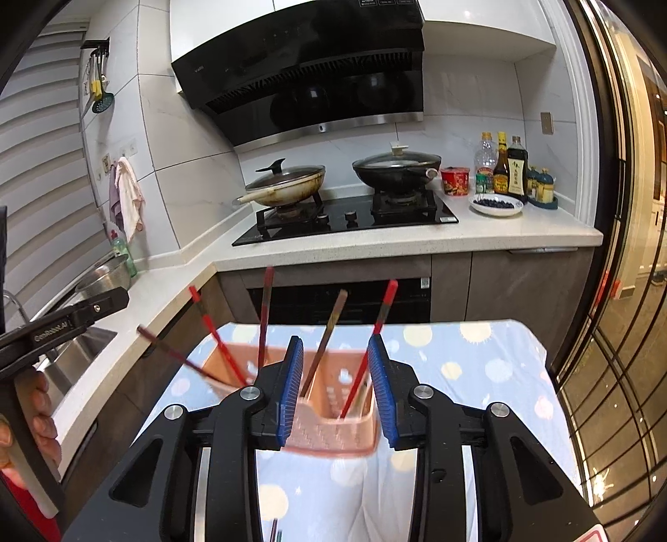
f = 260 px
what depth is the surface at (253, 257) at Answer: Looks like 75.6 centimetres.
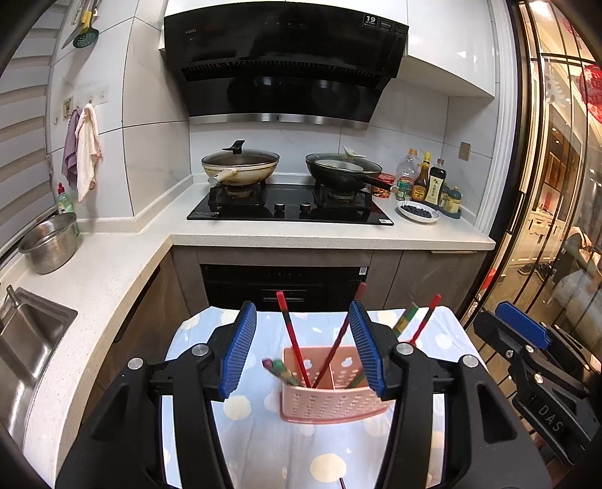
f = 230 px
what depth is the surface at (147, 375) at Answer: Looks like 6.2 centimetres.
